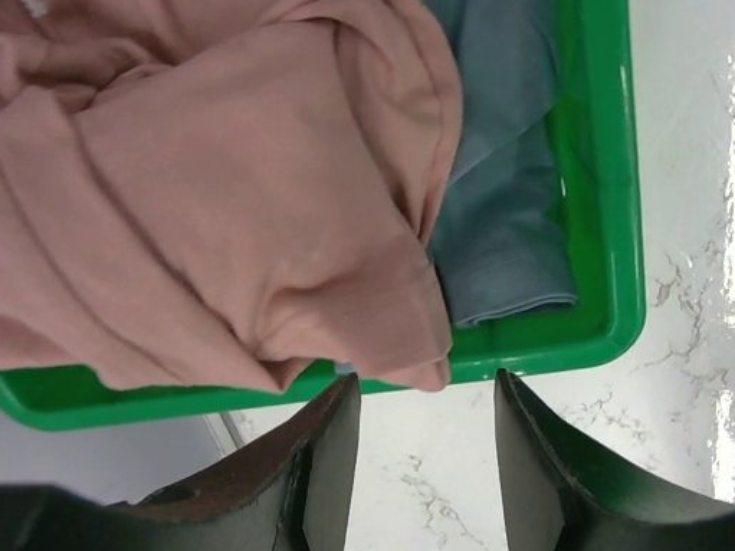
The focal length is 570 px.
Question: Would the cloth at [207, 158] appear on the right or left if this photo were shown unmirrored?
Answer: Left.

Question: Pushing it away from the image centre, which direction does the green bin at [590, 124] go: right or left?
Answer: Right.

